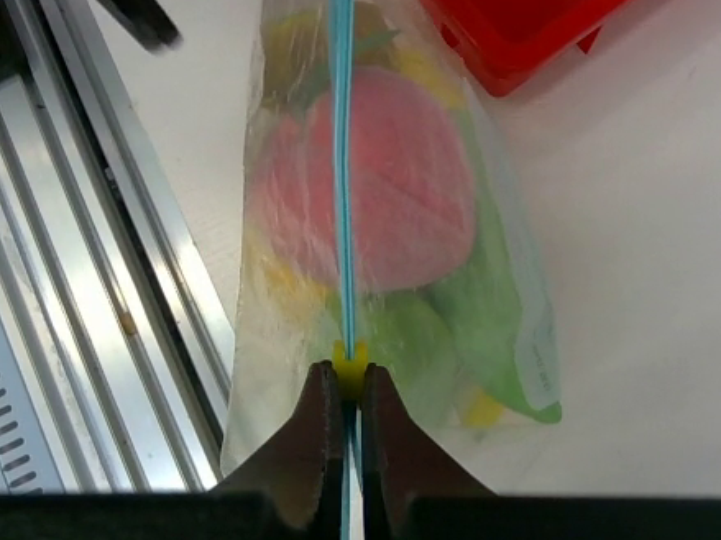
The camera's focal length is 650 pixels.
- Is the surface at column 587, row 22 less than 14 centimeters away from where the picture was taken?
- No.
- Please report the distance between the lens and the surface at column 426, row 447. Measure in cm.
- About 9.4 centimeters.
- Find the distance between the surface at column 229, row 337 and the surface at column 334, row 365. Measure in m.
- About 0.256 meters.
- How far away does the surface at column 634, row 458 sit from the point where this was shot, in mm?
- About 352 millimeters.
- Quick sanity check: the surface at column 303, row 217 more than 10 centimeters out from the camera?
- Yes.
